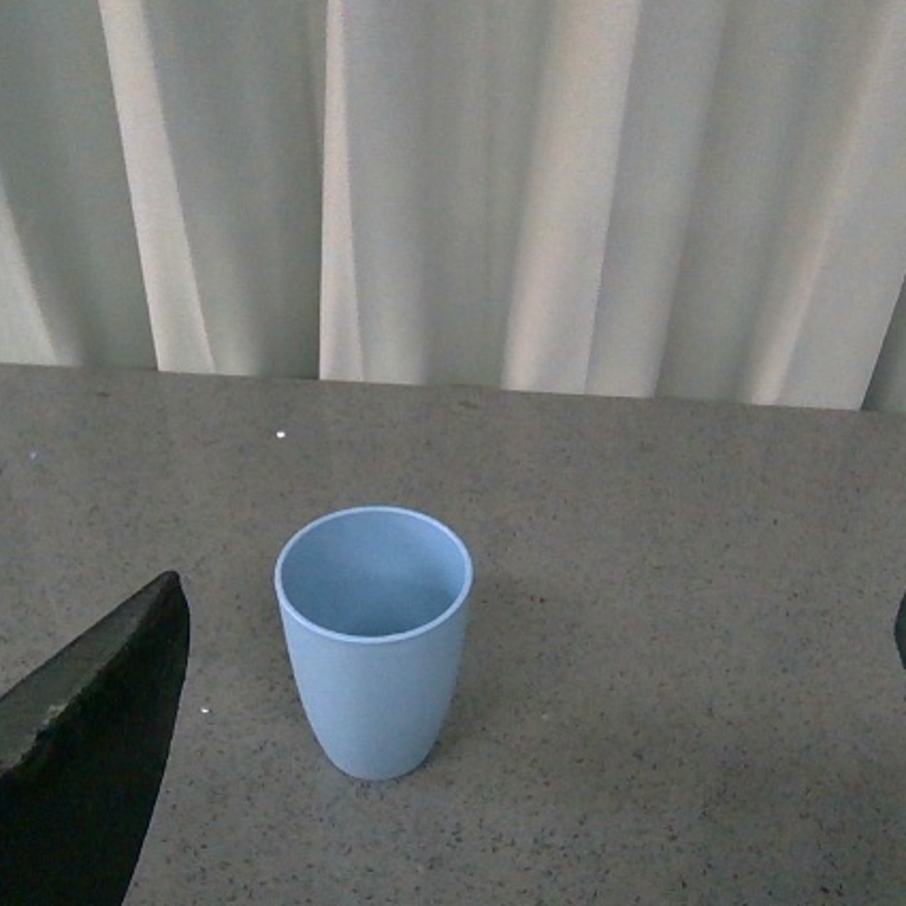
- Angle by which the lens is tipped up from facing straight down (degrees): 56
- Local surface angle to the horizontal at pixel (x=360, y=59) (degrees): 82
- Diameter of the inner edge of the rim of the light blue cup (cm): 8
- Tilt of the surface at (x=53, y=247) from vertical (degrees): 6
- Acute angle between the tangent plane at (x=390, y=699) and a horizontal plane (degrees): 82
